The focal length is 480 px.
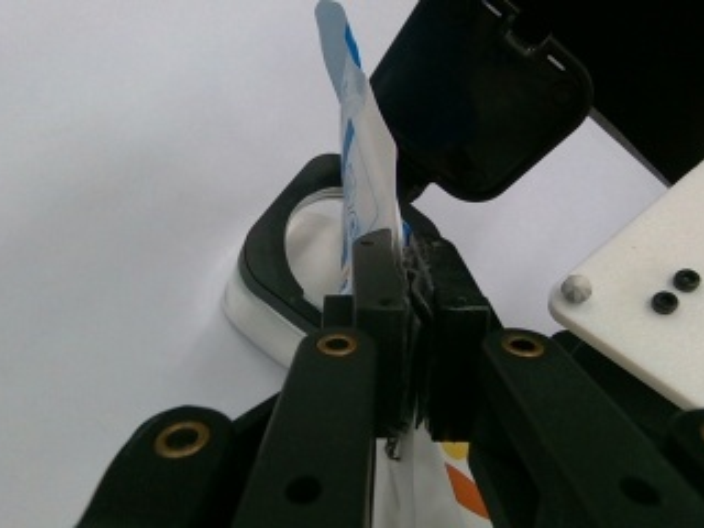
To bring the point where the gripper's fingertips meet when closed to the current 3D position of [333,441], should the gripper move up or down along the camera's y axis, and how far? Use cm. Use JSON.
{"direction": "down", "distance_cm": 1.9}

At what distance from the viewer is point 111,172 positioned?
256mm

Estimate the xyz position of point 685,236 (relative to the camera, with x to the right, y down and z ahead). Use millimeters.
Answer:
(107, -9, 152)

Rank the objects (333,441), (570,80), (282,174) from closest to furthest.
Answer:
(333,441) < (570,80) < (282,174)

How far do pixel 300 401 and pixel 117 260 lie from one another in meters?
0.212

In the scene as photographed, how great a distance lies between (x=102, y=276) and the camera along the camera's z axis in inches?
9.32

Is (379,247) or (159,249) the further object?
(159,249)

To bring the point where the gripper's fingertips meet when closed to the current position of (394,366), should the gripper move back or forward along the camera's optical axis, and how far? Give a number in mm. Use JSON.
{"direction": "back", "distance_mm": 28}

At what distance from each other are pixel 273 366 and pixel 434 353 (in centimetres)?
18.1

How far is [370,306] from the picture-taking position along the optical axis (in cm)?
8.3

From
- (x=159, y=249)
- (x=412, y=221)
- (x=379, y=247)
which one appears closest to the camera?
(x=379, y=247)

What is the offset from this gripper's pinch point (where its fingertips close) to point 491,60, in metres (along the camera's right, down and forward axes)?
(0.041, -0.076, 0.061)

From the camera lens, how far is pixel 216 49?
0.307m

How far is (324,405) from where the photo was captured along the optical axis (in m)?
0.062

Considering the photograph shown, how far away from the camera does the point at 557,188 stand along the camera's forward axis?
1.231 ft

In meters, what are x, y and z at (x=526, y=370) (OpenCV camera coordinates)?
(0.025, 0.015, 0.068)

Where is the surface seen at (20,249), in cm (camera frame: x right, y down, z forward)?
(-15.9, -0.7, 22.8)

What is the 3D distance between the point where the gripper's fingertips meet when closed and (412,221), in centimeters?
10.2

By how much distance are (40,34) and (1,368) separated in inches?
7.38

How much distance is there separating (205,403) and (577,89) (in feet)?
0.688

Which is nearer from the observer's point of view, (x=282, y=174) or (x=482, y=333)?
(x=482, y=333)

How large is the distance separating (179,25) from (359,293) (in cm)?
29.0

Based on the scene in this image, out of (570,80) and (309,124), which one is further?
(309,124)

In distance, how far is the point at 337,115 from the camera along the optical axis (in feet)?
1.059

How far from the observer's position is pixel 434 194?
329 mm

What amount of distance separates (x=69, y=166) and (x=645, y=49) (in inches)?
24.49

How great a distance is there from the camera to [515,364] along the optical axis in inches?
2.76
